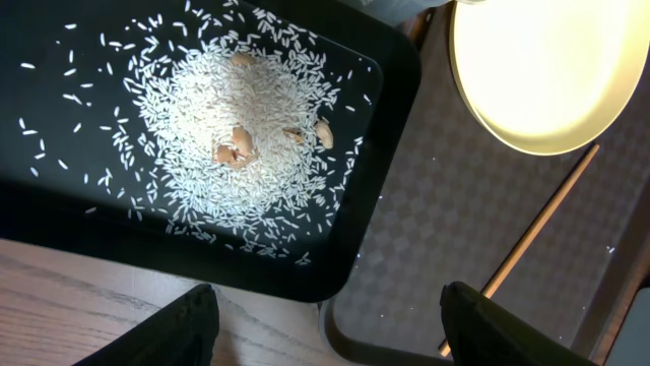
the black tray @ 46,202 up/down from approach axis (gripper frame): down 3.2 cm
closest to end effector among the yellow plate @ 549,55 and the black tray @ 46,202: the black tray
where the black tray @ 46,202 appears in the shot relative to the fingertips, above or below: above
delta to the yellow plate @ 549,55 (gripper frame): right 18.8 cm, up 4.8 cm, forward 22.5 cm
